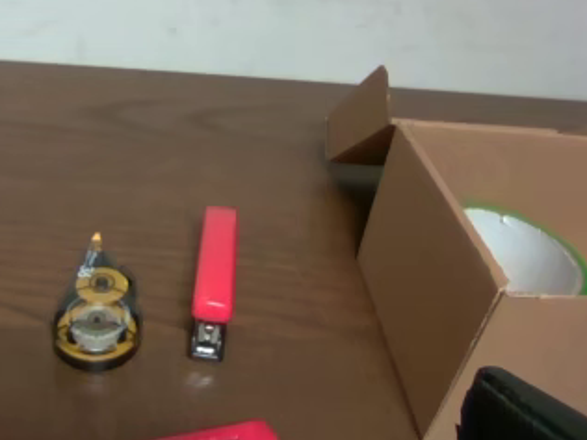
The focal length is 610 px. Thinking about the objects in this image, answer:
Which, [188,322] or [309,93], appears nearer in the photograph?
[188,322]

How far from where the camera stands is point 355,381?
325mm

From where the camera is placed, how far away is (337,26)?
598mm

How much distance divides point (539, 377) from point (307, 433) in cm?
10.3

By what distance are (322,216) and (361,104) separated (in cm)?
8.3

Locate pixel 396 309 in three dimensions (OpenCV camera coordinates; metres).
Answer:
(0.052, 0.047, 0.338)

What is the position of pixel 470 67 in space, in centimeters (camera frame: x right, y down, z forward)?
(17.8, -15.7, 65.2)

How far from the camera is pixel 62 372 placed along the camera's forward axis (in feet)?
0.942

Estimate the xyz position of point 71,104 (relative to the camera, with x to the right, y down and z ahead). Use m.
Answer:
(-0.195, -0.101, 0.504)

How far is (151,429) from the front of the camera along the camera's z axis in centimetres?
27.5

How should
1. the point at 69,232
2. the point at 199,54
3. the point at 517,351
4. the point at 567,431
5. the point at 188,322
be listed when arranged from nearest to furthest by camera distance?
1. the point at 567,431
2. the point at 517,351
3. the point at 188,322
4. the point at 69,232
5. the point at 199,54

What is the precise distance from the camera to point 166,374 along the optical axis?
301 mm

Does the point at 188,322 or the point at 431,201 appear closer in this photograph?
the point at 431,201

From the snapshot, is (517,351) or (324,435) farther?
(324,435)

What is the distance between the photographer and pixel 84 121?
1.588ft

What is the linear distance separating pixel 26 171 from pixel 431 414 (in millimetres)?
306

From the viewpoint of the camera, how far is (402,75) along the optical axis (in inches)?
25.28

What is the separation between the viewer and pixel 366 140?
38.7 centimetres

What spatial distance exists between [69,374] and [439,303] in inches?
7.01

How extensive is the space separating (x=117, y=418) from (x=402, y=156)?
0.198 m

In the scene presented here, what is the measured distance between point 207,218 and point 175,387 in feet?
0.337

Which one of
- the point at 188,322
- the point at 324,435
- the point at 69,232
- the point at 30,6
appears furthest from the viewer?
the point at 30,6

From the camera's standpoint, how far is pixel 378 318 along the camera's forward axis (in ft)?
1.187
